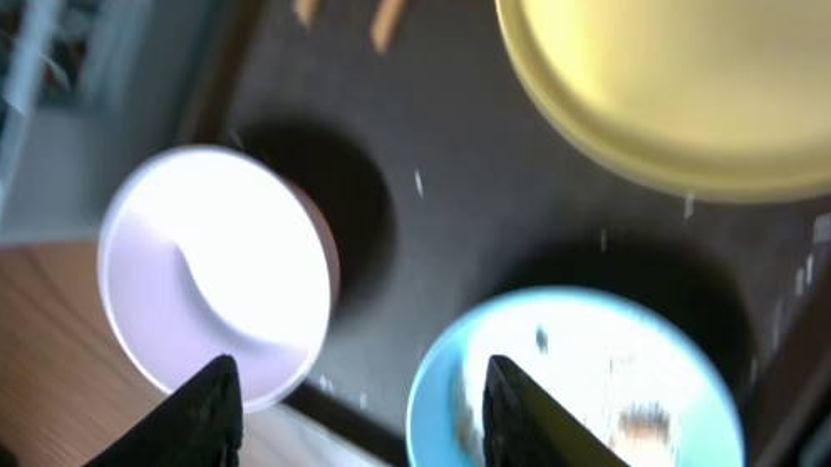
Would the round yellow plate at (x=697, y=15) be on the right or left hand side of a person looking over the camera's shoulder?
right
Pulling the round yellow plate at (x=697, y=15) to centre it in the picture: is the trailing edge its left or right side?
right
